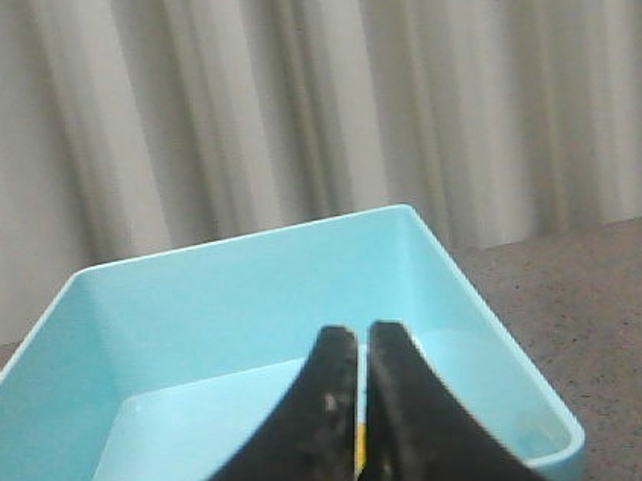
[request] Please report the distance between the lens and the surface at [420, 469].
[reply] 7.2 centimetres
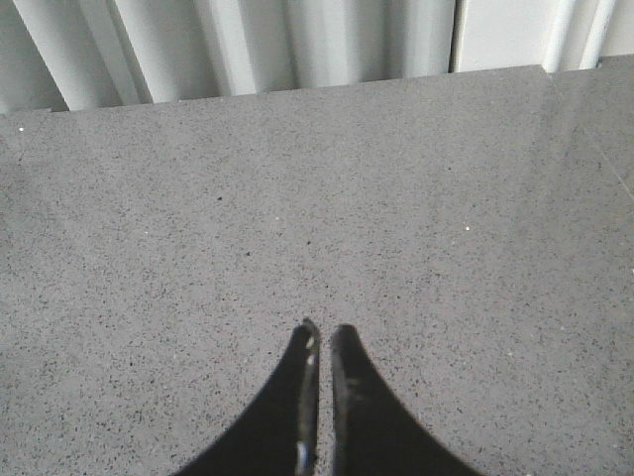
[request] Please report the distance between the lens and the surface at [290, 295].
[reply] 43.2 centimetres
